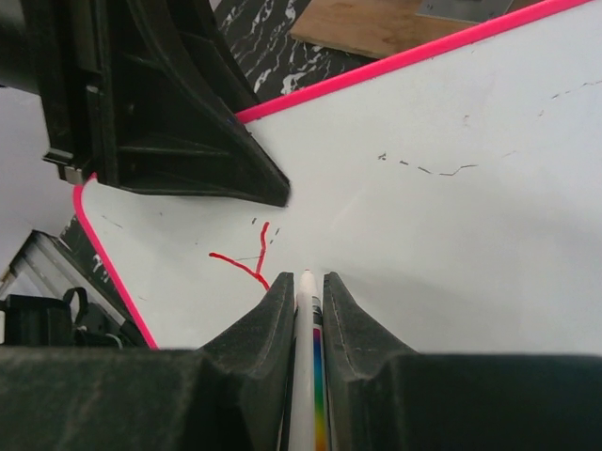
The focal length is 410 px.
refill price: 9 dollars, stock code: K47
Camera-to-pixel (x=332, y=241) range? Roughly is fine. It's roughly 22 centimetres from the lens.
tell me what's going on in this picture a gripper holds a white pen-like marker up to a pink-edged white board with red lines on it, while another black gripper reaches in from the upper left.
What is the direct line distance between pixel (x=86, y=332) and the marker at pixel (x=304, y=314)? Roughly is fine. They're about 42 centimetres apart.
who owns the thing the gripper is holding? can't tell from the photo
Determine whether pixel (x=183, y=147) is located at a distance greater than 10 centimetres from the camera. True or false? True.
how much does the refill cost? the refill costs 9 dollars.
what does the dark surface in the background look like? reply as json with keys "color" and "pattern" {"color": "black", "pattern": "white marble-like streaks"}
